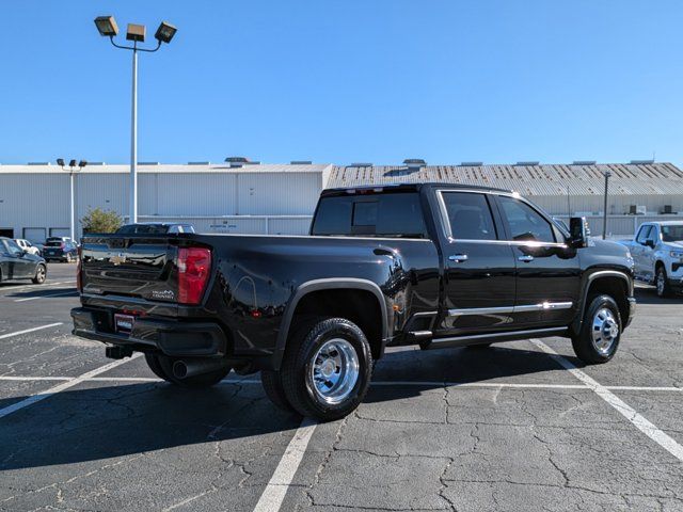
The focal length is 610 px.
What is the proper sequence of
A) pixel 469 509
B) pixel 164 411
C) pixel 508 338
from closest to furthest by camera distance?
pixel 469 509
pixel 164 411
pixel 508 338

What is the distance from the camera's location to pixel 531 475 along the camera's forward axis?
3844mm

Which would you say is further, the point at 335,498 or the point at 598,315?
the point at 598,315

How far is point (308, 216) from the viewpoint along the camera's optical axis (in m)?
51.7

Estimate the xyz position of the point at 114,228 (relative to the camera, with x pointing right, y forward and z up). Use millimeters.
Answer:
(-17622, 47656, 2115)

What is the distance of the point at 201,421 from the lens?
5000mm

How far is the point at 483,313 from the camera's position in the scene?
590 cm

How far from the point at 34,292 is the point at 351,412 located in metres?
14.4

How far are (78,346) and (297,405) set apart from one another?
499cm

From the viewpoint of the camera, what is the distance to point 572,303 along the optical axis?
6.77 meters

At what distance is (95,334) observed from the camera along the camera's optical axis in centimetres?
504

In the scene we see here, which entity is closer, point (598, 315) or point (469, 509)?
point (469, 509)

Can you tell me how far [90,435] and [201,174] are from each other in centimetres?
5035

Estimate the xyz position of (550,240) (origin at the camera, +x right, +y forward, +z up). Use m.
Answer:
(2.28, 6.70, 0.17)

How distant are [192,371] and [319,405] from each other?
3.35 ft

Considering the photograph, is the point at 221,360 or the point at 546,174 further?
the point at 546,174

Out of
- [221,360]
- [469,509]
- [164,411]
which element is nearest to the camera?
[469,509]

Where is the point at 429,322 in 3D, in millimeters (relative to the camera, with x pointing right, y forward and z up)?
(796, 5543, -603)

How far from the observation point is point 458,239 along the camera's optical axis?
5.82 metres

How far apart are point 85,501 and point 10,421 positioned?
6.58 feet

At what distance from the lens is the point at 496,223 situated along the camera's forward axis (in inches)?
246

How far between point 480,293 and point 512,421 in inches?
52.0

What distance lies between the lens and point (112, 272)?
4.95 meters
